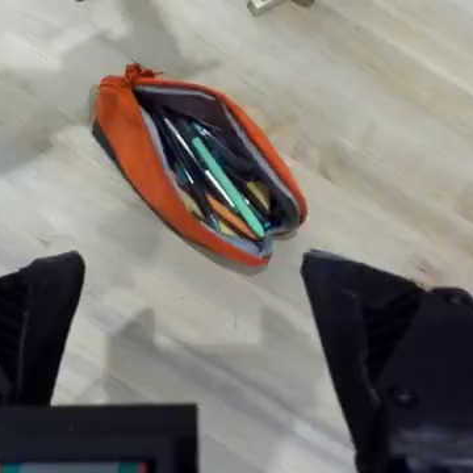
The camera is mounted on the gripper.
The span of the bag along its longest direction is 0.205 m.
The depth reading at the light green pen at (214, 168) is 0.453 m.
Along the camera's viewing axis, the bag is 0.455 m out.
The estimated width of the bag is 0.126 m.
